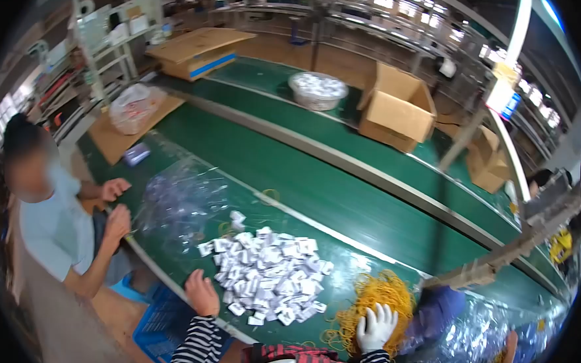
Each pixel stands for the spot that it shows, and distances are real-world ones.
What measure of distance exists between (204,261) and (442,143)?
126.0 centimetres

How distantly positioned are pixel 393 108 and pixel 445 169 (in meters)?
0.419

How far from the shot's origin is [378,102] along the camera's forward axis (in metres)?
0.714

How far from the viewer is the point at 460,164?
90.8cm

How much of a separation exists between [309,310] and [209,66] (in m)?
1.416

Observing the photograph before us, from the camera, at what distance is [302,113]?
1049 mm

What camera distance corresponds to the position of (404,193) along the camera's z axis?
65.4 cm

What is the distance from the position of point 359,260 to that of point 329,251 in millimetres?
100

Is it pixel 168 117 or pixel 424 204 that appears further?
pixel 168 117

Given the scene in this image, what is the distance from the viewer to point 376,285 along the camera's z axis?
49.6cm

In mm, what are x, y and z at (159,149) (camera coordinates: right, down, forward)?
(-567, -139, 738)

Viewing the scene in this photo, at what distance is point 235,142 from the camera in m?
0.804

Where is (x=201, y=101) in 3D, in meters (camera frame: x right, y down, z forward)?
(-0.442, -0.396, 0.875)

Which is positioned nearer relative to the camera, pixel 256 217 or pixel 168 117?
pixel 256 217

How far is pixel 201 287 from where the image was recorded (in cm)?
43.0

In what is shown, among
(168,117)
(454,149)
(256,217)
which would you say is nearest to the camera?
(256,217)

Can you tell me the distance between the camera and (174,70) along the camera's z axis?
0.993m

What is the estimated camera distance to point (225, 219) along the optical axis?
0.588m

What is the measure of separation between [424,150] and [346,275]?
78.2 cm

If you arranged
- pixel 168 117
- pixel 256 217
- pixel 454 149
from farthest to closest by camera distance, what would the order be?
pixel 168 117, pixel 454 149, pixel 256 217

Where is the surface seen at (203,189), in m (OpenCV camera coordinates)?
(-0.289, 0.028, 0.628)

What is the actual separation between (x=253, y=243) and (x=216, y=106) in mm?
661
